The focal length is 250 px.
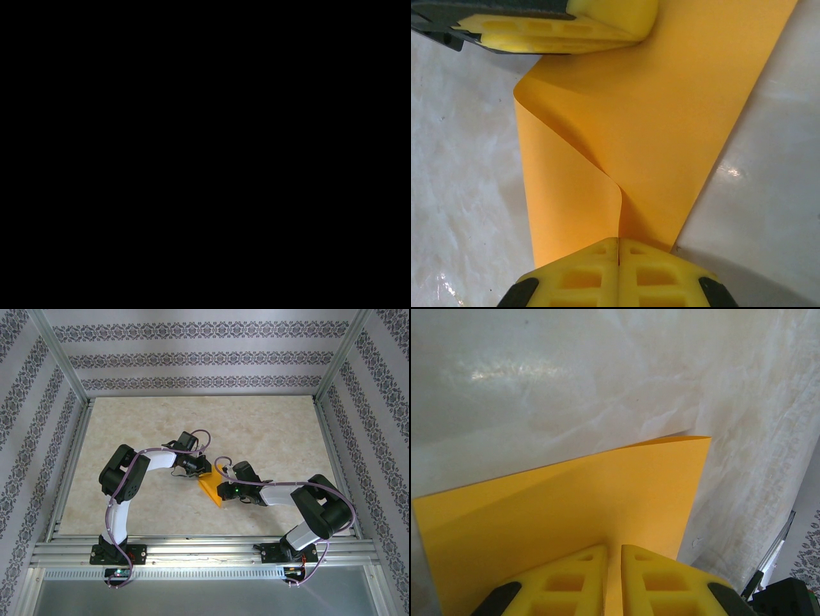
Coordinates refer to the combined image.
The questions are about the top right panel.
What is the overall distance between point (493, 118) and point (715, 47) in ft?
0.418

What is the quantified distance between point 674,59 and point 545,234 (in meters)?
0.094

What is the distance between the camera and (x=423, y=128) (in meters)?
0.202

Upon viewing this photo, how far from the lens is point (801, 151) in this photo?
0.231 ft

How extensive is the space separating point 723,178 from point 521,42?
0.281ft

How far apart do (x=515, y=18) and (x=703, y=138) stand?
0.066 metres

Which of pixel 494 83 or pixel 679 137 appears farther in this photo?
pixel 494 83

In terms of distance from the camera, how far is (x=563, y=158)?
11.5cm

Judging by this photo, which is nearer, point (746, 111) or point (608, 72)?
point (746, 111)

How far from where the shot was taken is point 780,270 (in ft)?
0.232

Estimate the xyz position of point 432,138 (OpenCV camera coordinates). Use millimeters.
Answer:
(-141, -14, 192)

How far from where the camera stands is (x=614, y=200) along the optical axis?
9.9 cm

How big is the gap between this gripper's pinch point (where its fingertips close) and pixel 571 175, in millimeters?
38

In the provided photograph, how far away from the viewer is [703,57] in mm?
84

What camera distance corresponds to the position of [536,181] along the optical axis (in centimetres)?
12.4

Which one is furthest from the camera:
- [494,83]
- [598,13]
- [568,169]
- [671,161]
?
[494,83]

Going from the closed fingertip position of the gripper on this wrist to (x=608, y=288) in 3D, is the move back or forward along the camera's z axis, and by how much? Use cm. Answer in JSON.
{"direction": "back", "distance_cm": 3.4}

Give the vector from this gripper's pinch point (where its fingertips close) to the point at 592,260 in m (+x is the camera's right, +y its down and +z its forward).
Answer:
(-0.007, -0.005, -0.021)

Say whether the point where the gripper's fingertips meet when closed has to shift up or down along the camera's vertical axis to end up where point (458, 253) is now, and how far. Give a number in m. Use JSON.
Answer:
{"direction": "down", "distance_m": 0.026}

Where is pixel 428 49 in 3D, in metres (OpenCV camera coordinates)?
(-0.158, -0.090, 0.211)

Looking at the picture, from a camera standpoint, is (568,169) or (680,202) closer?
(680,202)

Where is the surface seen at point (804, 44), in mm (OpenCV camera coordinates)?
(55, -33, 72)

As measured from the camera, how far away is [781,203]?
0.072 metres

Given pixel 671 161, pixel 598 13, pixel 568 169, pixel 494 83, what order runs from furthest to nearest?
1. pixel 494 83
2. pixel 568 169
3. pixel 671 161
4. pixel 598 13

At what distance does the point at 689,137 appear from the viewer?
0.086 m

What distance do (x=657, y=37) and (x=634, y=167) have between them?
0.050m

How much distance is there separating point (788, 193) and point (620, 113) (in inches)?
2.46
